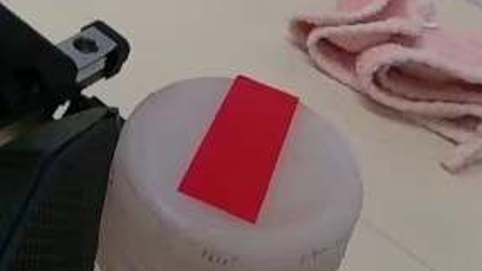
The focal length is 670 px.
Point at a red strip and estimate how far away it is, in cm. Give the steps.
Position in the image: (229, 174)
Edge pixels: (208, 132), (276, 161)
Apparent size = √((276 − 208)² + (161 − 132)²) = 74 px
Actual size ≈ 1.1 cm
Depth = focal length × actual size ÷ apparent size = 670 × 1.1 ÷ 74 = 10.0 cm
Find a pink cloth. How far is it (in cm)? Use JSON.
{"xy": [454, 81], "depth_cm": 46.1}
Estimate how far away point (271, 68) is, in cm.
46.3
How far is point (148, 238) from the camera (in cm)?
9.5
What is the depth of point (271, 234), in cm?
9.4
